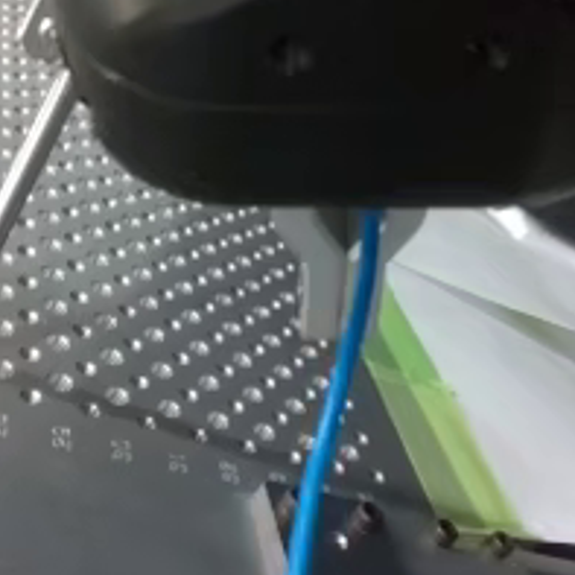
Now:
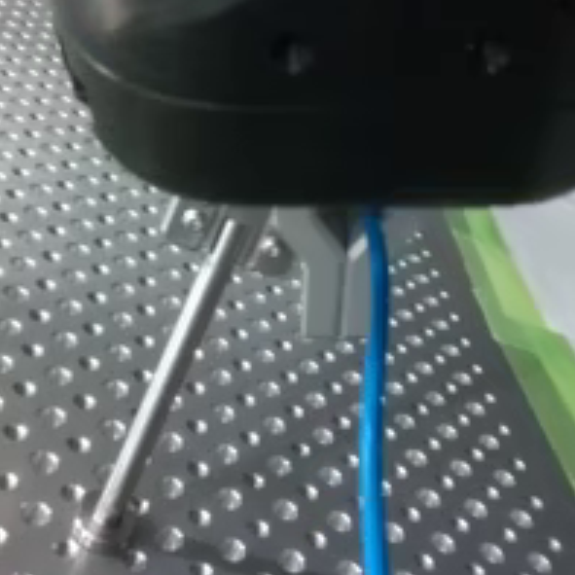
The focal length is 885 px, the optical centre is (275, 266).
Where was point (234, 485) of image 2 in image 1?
[63, 333]
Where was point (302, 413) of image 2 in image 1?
[131, 282]
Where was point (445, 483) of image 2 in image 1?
[256, 350]
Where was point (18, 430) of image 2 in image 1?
out of view
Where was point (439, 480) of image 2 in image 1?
[252, 347]
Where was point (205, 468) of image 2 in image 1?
[35, 316]
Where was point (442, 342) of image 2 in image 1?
[258, 242]
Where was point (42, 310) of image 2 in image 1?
out of view
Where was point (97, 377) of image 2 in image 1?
out of view
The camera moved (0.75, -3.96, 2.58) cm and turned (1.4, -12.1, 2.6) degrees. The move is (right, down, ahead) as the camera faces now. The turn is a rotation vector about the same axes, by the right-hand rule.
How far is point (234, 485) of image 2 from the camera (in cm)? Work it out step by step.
Match in image 1: (63, 333)
Lens distortion: small
Without the rotation = (63, 333) rotated by (-1.4, 12.1, -2.6) degrees = (257, 358)
Disparity in y = 358 - 485 = -127 px
Pixels from centre = 358 - 266 = 92 px
Depth = (focal length · move down - pixels from centre · move ahead) / disparity = (885 · (-3.96) - 92 · 2.58) / (-127) = (-3504.6 - 237.36) / (-127) = -3741.96 / (-127) = 29.5 cm
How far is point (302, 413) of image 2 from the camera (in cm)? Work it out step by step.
Match in image 1: (131, 282)
Lens distortion: small
Without the rotation = (131, 282) rotated by (-1.4, 12.1, -2.6) degrees = (320, 306)
Disparity in y = 306 - 413 = -107 px
Pixels from centre = 306 - 266 = 40 px
Depth = (focal length · move down - pixels from centre · move ahead) / disparity = (885 · (-3.96) - 40 · 2.58) / (-107) = (-3504.6 - 103.2) / (-107) = -3607.8 / (-107) = 33.7 cm
